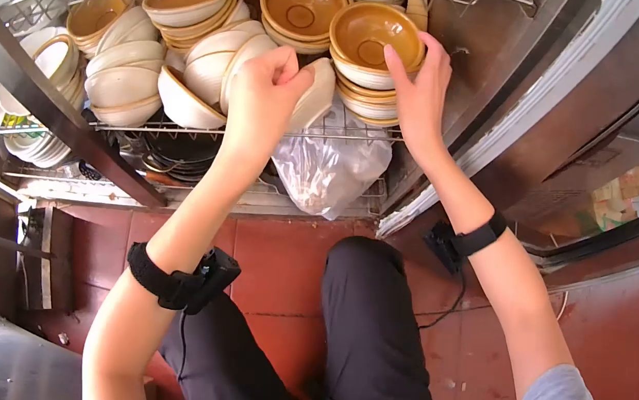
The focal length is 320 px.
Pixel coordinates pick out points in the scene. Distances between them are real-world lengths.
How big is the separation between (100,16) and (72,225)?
2.107 feet

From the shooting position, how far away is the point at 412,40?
0.38m

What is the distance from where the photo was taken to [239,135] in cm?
22.4

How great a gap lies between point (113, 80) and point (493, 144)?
0.47m

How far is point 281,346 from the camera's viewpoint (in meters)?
0.74

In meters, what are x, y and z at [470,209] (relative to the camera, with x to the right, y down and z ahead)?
(0.160, 0.014, 0.309)

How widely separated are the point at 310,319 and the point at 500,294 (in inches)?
21.58

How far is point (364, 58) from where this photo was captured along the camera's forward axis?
0.41m

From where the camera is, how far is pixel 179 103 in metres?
0.38

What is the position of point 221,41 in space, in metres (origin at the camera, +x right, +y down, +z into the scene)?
(-0.127, -0.207, 0.366)

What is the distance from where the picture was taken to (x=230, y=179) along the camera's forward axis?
220 mm

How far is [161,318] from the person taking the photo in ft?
0.74

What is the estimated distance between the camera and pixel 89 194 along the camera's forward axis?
0.71 meters

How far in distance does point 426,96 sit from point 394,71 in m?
0.04

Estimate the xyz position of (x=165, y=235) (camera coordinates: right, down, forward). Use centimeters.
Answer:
(-11.4, 2.9, 21.7)

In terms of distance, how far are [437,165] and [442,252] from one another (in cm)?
10.1

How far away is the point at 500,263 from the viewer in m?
0.28

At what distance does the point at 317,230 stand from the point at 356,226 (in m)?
0.10
